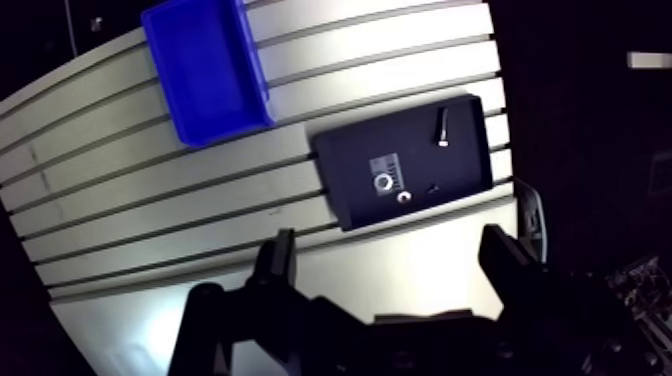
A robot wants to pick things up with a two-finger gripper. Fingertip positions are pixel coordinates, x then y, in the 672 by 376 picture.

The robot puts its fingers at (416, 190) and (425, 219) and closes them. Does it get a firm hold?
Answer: Yes

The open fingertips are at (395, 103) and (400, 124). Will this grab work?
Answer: Yes

